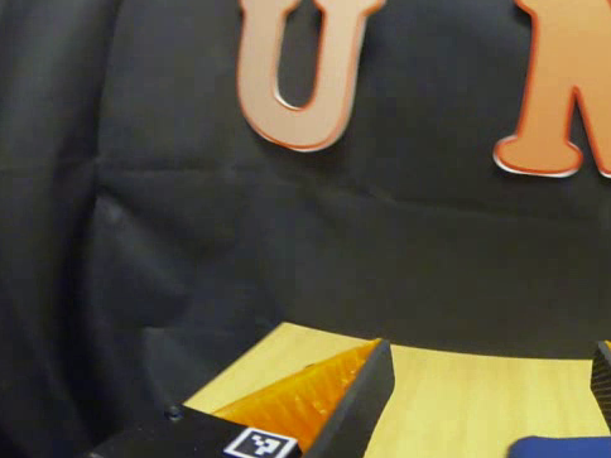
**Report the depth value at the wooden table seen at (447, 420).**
28.5 centimetres

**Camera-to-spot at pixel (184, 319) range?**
57.1 centimetres

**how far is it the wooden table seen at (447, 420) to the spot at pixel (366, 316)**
15.8 centimetres

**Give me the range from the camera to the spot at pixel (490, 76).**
27.0 centimetres

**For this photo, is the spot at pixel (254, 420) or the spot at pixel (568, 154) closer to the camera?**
the spot at pixel (254, 420)

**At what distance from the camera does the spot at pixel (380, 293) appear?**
39.8 centimetres

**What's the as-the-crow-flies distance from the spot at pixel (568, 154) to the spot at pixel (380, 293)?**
23.5 centimetres

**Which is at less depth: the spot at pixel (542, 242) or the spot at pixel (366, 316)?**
the spot at pixel (542, 242)

